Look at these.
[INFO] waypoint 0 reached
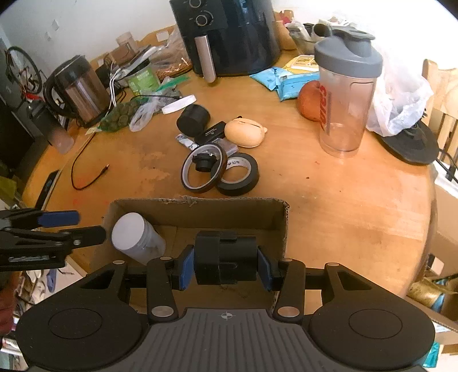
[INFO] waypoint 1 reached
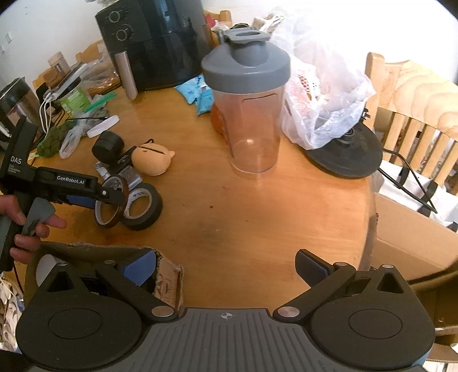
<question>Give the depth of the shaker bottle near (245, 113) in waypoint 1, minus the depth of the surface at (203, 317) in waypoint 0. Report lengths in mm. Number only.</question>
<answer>155</answer>
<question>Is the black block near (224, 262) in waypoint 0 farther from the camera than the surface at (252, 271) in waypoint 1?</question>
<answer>no</answer>
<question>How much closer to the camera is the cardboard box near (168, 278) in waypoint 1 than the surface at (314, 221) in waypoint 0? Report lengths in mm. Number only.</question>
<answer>63</answer>
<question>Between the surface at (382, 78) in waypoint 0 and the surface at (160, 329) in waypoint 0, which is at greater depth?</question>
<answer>surface at (382, 78) in waypoint 0</answer>
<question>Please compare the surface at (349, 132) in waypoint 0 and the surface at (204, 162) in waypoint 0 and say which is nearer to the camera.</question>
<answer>surface at (349, 132) in waypoint 0</answer>
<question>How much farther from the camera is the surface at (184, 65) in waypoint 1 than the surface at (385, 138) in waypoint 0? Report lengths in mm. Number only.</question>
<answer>175</answer>
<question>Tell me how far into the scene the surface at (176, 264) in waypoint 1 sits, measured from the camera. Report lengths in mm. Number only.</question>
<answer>263</answer>
